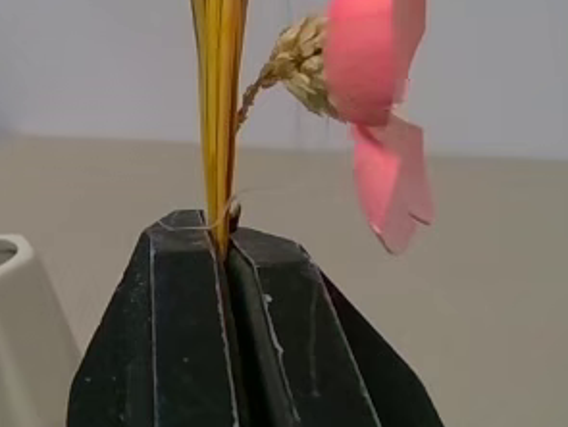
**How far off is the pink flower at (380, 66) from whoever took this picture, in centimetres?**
7.6

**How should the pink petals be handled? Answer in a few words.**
Gently, without squeezing or bending them

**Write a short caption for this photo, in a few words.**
Dried stems in a faceted black vase

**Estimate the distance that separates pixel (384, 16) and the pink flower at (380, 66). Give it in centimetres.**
0.5

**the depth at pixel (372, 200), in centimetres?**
8.1

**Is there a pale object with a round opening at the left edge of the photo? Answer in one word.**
Yes

